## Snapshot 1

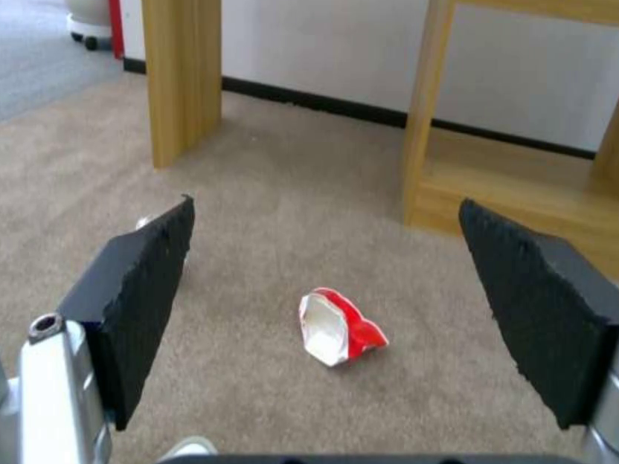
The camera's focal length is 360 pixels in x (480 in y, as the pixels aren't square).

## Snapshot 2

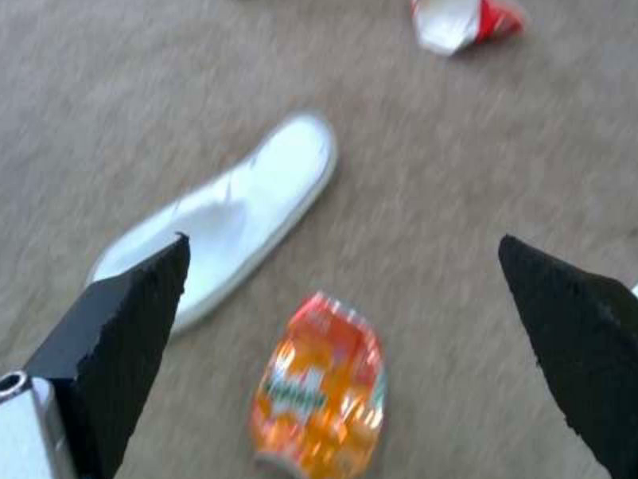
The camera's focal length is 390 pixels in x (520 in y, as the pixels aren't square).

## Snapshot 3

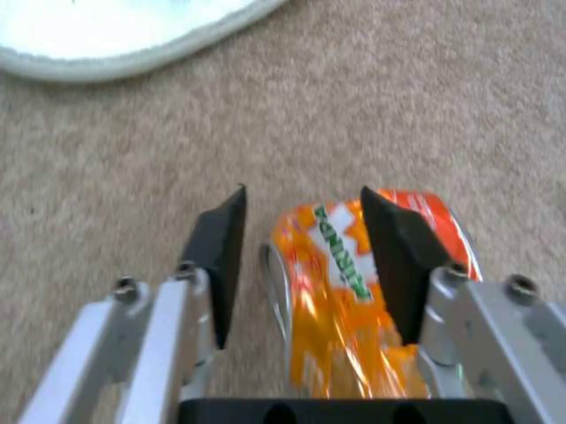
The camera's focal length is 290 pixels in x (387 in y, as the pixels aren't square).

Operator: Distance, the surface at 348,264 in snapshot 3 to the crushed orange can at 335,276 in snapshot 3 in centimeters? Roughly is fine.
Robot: Somewhere around 1 centimeter.
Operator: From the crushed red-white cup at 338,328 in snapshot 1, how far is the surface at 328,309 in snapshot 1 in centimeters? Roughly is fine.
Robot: Around 3 centimeters.
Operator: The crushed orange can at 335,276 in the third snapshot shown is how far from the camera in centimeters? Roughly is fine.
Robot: The camera is 14 centimeters from the crushed orange can at 335,276 in the third snapshot shown.
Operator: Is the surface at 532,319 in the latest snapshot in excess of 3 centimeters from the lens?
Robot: yep
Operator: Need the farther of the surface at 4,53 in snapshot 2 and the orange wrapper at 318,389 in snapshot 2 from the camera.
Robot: My answer is the surface at 4,53 in snapshot 2.
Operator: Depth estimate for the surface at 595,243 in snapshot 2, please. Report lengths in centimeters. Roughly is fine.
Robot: The depth is 36 centimeters.
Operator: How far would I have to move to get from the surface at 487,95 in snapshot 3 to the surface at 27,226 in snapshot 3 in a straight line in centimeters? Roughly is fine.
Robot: I'd say 37 centimeters.
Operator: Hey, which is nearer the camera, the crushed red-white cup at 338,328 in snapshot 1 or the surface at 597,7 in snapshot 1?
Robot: Closer: the crushed red-white cup at 338,328 in snapshot 1
